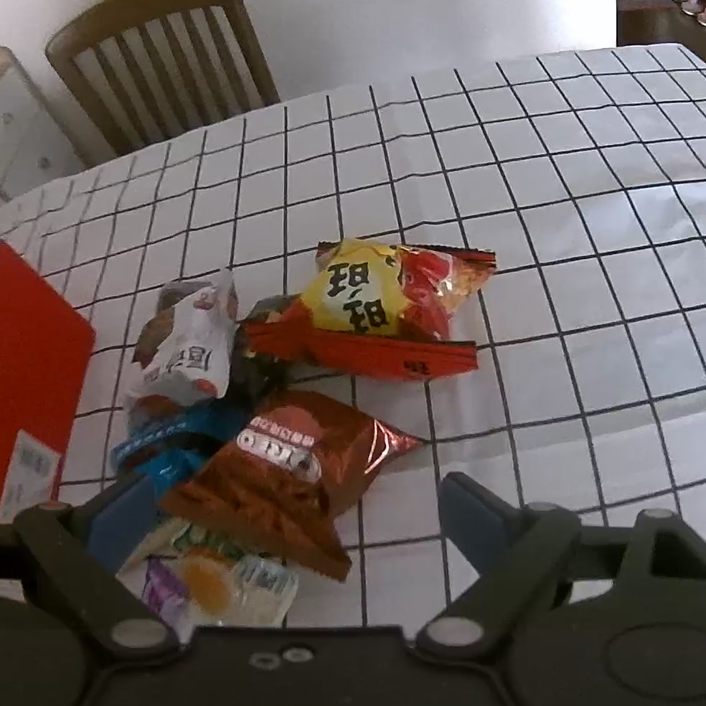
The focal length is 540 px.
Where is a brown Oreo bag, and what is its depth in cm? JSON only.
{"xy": [276, 488], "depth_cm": 20.1}
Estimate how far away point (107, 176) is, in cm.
45.9
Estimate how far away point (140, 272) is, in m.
0.375
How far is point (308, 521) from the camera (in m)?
0.196
